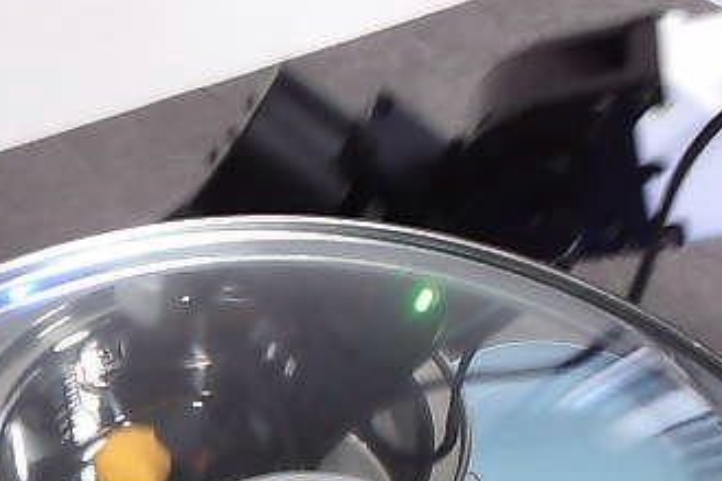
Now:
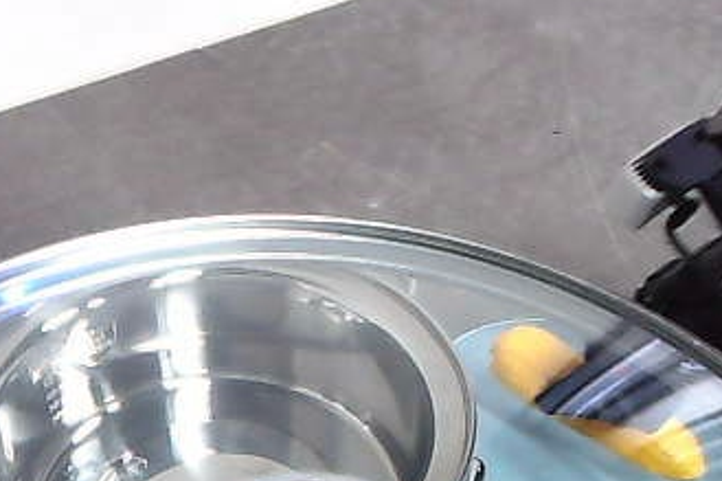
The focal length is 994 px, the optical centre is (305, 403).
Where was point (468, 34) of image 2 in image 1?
[467, 70]
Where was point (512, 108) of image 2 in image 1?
hidden
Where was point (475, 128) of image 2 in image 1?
hidden
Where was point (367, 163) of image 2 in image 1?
hidden
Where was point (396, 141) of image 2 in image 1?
hidden
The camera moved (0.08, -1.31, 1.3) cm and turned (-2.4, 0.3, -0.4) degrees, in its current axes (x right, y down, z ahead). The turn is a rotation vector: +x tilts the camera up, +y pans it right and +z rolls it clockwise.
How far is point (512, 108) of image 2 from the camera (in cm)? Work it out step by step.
In image 1: hidden, so can't triangulate
Depth by eye ≈ 86.3 cm
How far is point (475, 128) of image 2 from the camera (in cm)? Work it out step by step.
In image 1: hidden, so can't triangulate
Depth by eye ≈ 84.1 cm
